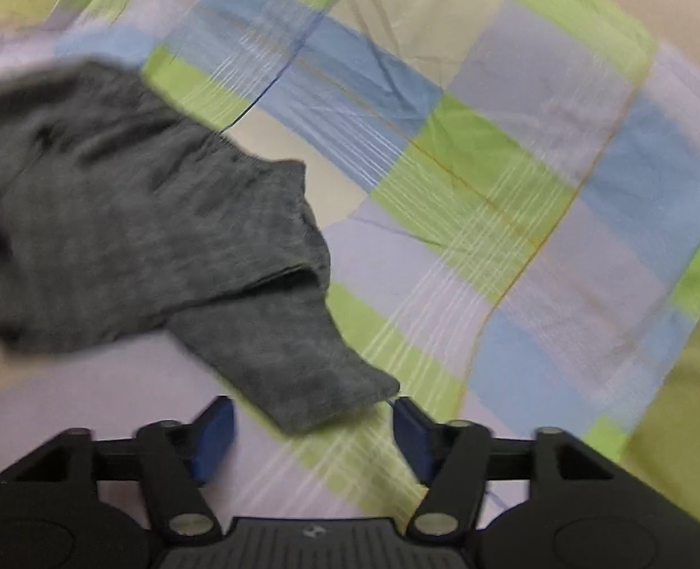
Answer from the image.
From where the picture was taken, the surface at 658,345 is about 391 mm away.
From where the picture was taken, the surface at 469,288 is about 412 mm away.
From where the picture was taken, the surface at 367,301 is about 308 mm away.
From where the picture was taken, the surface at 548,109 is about 378 mm away.
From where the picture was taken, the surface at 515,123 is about 394 mm away.
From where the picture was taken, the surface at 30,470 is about 57 mm away.
